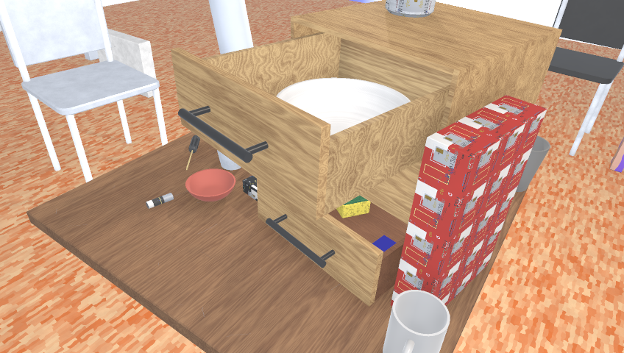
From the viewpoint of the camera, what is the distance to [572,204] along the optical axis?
2.042 metres

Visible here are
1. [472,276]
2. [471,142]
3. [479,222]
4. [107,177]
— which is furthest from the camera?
[107,177]

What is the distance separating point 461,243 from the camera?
562 mm

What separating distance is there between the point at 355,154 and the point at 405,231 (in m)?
0.388

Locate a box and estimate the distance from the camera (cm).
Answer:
(465, 196), 48.9 cm

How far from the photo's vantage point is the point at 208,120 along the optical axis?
0.526 m

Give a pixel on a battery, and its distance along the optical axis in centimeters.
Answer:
[160,200], 82.0 centimeters

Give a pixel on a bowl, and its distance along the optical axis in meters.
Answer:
[210, 184], 0.880 meters

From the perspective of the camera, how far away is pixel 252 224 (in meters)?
0.790

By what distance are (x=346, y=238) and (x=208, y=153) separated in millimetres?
500

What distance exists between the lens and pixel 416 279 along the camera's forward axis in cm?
58.3

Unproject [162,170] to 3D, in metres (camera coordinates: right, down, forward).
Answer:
(-0.324, -0.012, 0.925)

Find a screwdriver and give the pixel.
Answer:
[193, 146]

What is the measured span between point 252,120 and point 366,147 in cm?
12.4

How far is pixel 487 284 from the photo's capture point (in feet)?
5.223

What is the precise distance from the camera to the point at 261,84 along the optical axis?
2.123 feet

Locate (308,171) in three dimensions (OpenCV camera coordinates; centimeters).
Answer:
(-0.3, -0.5, 41.0)

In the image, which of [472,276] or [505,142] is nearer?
[505,142]

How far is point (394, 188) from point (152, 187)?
51.9cm

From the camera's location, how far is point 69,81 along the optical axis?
1862mm

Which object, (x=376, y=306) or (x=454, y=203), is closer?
(x=454, y=203)
